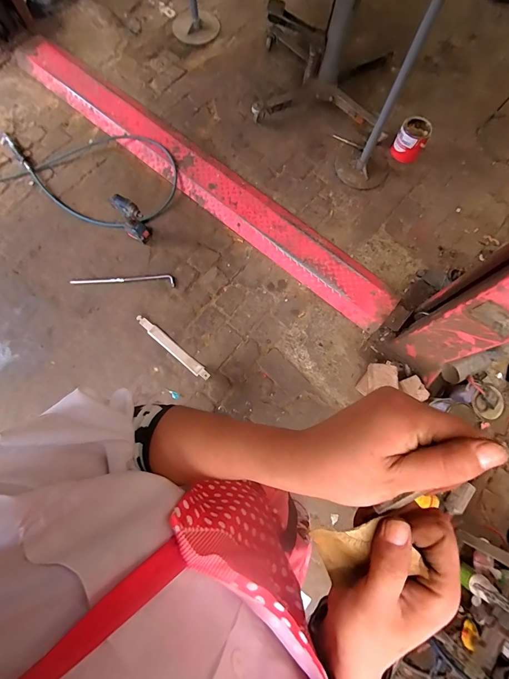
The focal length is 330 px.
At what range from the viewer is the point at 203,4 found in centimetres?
201.6

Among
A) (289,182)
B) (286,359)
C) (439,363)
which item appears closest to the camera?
(439,363)

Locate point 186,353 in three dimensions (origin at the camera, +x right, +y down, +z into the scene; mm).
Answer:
(-314, 63, 1525)

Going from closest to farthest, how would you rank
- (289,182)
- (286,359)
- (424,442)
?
(424,442), (286,359), (289,182)

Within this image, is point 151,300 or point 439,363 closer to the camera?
point 439,363

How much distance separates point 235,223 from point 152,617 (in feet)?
5.446

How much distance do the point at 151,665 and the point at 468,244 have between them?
2001mm

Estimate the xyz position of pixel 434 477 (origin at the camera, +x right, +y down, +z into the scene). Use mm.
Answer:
(98, 75, 178)

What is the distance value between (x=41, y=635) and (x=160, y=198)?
181.5 centimetres

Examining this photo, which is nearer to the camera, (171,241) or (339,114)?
(171,241)

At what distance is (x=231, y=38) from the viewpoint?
6.530ft

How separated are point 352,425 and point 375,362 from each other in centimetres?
137.4

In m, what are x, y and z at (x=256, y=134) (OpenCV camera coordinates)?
(0.011, -1.134, 1.809)

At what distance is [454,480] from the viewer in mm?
173

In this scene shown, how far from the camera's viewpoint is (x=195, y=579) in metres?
0.227

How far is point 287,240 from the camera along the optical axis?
162.9 cm

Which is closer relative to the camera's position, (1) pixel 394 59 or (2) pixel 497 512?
(2) pixel 497 512

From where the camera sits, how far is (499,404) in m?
1.319

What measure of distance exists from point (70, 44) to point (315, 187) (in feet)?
5.594

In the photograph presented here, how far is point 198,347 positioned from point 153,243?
578mm

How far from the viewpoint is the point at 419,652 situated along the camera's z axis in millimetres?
1182

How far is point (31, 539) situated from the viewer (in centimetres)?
18.4

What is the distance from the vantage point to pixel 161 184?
1.727 m
